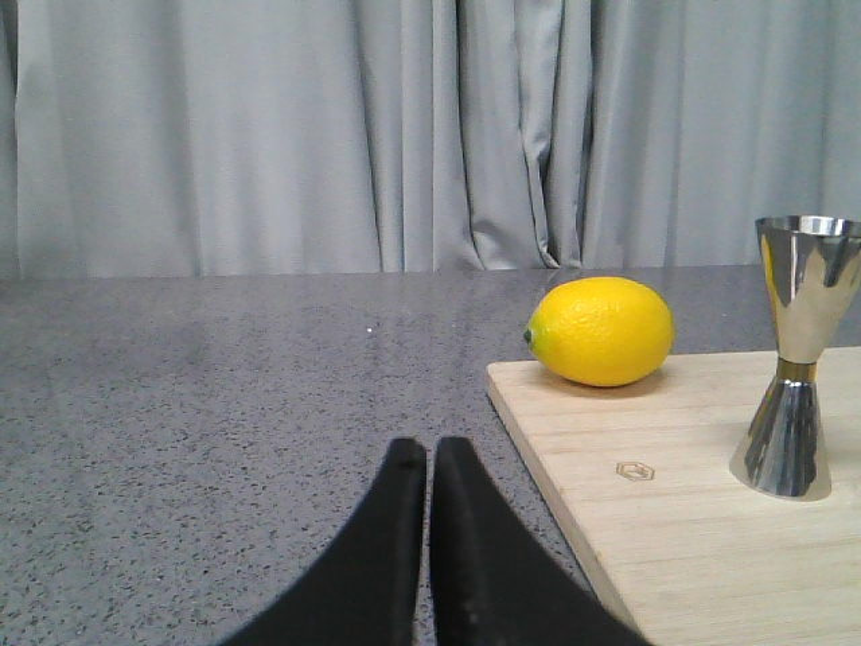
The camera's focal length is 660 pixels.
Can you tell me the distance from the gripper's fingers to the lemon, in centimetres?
It measures 26.6 cm.
